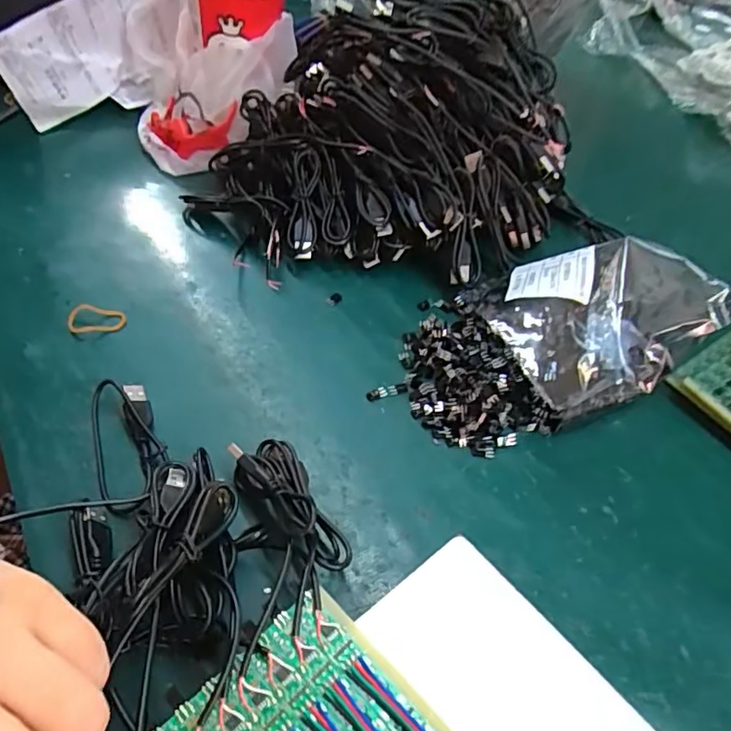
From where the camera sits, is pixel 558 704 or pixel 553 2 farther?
pixel 553 2

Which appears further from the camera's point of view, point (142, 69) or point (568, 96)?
point (568, 96)

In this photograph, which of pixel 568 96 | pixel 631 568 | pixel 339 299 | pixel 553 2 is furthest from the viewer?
pixel 568 96

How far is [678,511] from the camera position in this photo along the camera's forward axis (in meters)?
0.317

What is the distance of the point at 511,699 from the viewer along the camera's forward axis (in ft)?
0.711

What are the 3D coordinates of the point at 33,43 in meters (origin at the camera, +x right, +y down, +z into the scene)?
(-0.275, -0.266, 0.453)

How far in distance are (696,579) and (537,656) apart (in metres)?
0.115

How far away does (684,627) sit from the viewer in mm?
275

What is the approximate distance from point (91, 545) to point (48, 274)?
0.220 metres

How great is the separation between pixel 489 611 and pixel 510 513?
0.077 meters

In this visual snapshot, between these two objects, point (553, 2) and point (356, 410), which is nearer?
point (356, 410)

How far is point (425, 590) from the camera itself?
238mm

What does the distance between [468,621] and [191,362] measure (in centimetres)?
22.6

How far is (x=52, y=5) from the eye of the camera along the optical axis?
0.456m

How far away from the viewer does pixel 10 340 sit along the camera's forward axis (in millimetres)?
341

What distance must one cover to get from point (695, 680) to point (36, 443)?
0.354 meters

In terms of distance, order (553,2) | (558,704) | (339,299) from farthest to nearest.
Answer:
(553,2) > (339,299) > (558,704)

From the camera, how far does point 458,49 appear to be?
1.315 feet

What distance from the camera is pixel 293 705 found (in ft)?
0.662

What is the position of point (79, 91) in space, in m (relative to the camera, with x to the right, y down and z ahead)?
(-0.260, -0.247, 0.497)

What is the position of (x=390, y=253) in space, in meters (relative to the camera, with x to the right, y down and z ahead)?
(0.016, -0.080, 0.414)

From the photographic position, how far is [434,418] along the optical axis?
335 millimetres

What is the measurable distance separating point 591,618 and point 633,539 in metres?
0.052
